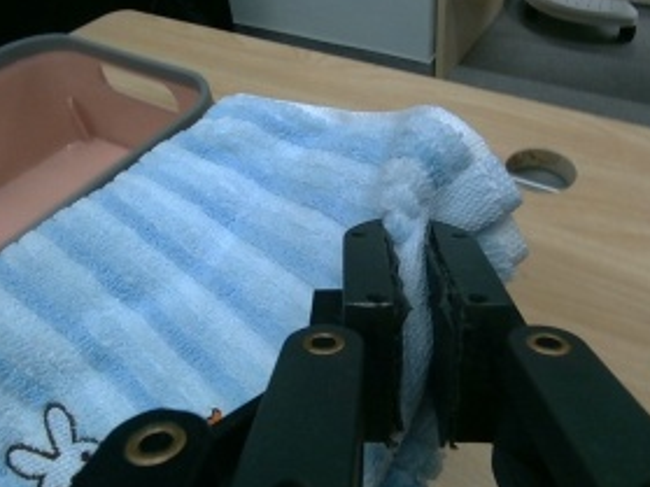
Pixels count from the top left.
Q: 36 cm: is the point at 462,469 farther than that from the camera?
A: no
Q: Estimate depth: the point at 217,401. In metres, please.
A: Close to 0.124 m.
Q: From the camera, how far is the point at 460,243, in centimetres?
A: 9.5 cm.
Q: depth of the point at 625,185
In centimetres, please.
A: Roughly 33.0 cm from the viewpoint.
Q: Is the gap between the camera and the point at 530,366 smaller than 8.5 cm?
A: yes
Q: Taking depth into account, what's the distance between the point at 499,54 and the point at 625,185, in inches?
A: I'd say 56.5 in.
